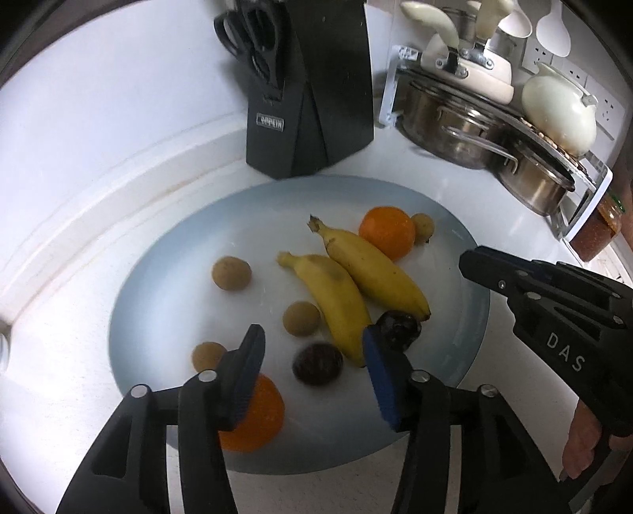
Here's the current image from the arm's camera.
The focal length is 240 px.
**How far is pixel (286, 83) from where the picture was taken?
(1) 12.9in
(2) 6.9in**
2

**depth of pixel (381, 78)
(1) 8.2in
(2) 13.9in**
2

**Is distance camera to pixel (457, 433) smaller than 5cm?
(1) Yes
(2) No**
2

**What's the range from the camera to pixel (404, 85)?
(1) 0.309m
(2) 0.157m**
1

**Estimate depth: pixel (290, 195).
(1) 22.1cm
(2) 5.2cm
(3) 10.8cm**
1

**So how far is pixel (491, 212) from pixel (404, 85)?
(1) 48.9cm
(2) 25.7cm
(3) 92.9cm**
2

